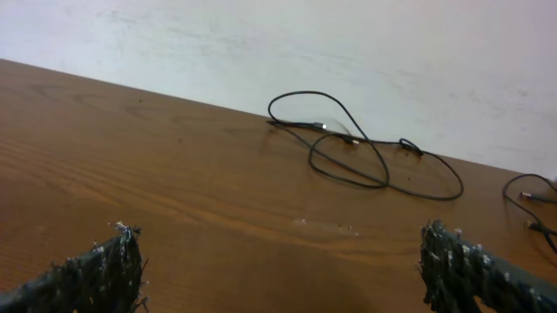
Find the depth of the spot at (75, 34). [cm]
about 59.4 centimeters

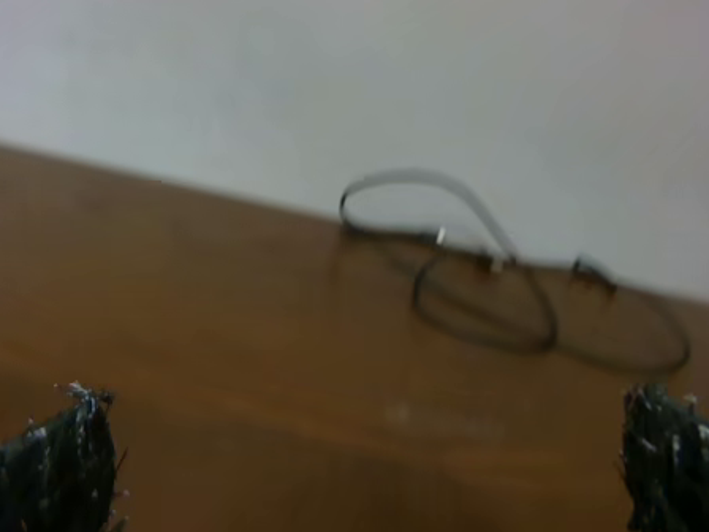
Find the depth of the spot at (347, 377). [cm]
about 38.4 centimeters

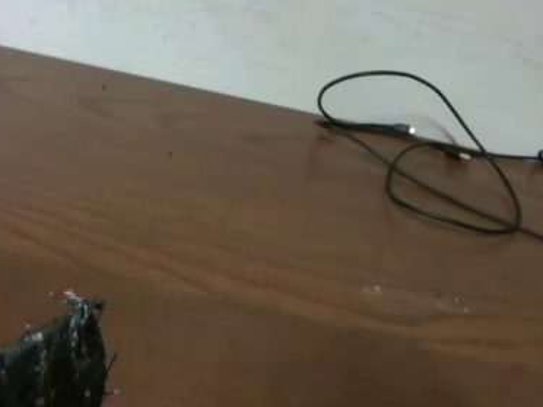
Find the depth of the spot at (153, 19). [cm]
about 60.7 centimeters

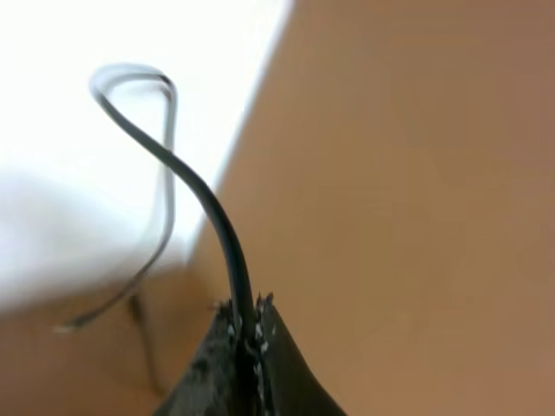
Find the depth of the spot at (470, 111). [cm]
about 26.6 centimeters

